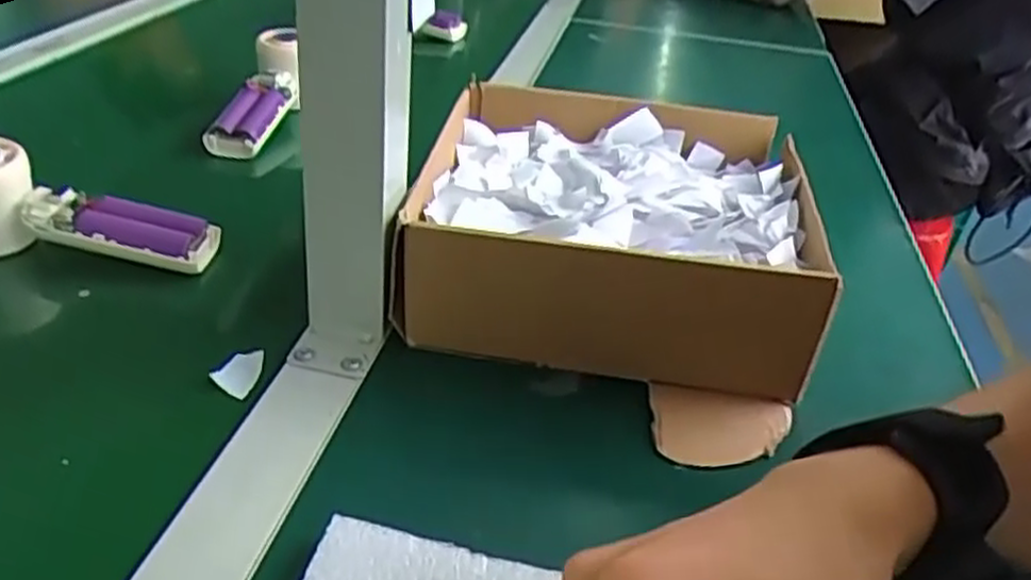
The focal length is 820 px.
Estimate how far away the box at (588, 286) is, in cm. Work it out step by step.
Opposite edges: (397, 215), (841, 281)
True span ≈ 25.8 cm
Span in pixels = √((841 − 397)² + (281 − 215)²) = 449 px
Depth = focal length × true span / span in pixels = 820 × 25.8 / 449 = 47.1 cm
